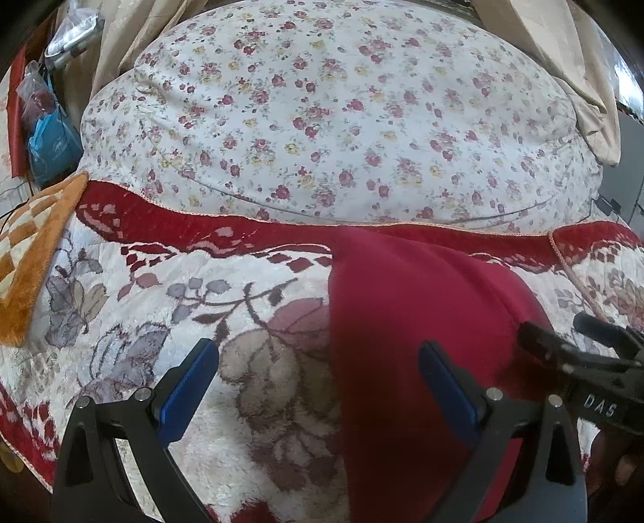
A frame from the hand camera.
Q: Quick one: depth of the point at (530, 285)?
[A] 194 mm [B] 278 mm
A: [B]
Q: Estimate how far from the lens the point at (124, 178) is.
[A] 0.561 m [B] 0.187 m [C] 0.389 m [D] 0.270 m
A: [C]
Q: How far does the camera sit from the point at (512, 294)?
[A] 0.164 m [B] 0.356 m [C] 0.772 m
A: [A]
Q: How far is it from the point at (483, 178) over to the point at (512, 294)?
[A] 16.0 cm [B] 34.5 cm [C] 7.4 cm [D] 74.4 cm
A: [B]
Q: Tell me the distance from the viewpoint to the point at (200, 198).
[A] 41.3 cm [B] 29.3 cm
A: [A]
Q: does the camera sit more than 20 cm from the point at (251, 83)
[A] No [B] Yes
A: [B]
